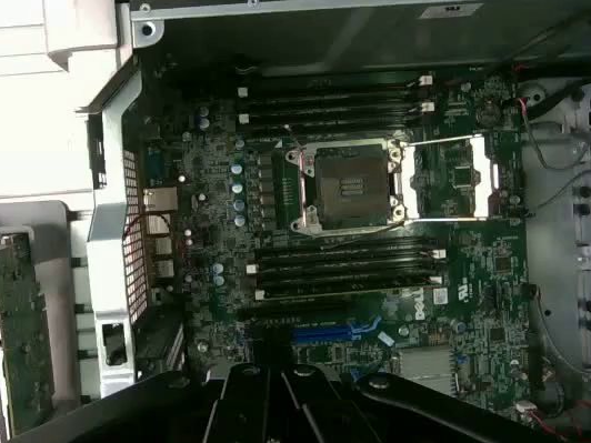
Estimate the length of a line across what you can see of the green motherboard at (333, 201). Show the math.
Actual size ~ 24.1 cm
Edges: (331, 77), (338, 373)
Apparent size = sqrt((338 - 331)**2 + (373 - 77)**2) = 296 px
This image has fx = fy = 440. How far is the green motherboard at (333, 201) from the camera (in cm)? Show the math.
Distance from the camera = focal length * actual size / apparent size = 440 * 24.1 / 296 = 35.8 cm
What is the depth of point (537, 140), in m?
0.371
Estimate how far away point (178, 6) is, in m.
0.201
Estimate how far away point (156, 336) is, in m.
0.275
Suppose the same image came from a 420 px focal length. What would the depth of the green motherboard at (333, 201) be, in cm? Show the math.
Distance from the camera = focal length * actual size / apparent size = 420 * 24.1 / 296 = 34.2 cm
